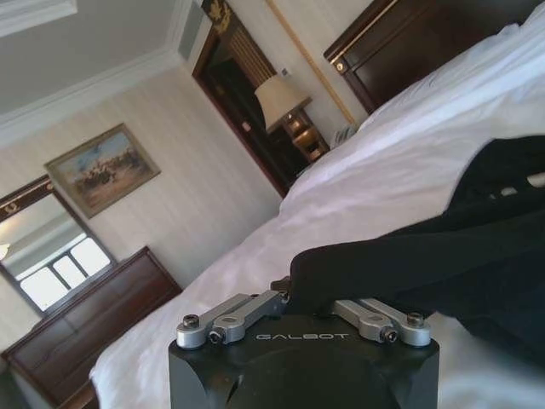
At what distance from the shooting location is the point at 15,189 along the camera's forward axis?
279.7cm

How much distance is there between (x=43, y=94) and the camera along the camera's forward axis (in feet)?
9.535

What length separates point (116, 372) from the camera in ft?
2.997

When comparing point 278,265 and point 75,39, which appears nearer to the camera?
point 278,265

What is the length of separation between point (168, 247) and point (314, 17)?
233.3cm

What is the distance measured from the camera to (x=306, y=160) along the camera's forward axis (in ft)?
12.468

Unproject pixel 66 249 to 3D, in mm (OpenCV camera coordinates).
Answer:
(-1768, 344, 2849)

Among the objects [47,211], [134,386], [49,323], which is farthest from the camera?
[47,211]

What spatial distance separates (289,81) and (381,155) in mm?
1839

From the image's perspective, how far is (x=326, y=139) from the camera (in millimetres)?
2815

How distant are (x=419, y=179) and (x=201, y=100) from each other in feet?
11.175

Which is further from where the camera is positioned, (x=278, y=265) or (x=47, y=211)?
(x=47, y=211)

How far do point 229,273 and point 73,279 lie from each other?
2438 millimetres

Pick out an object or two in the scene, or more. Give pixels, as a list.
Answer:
- black cloth [341, 268]

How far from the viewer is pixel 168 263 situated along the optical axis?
3.223 m

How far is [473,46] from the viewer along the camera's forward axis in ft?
5.424

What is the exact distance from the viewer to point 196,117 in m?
3.639

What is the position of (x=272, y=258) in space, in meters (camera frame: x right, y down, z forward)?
(-0.005, 0.126, 0.852)
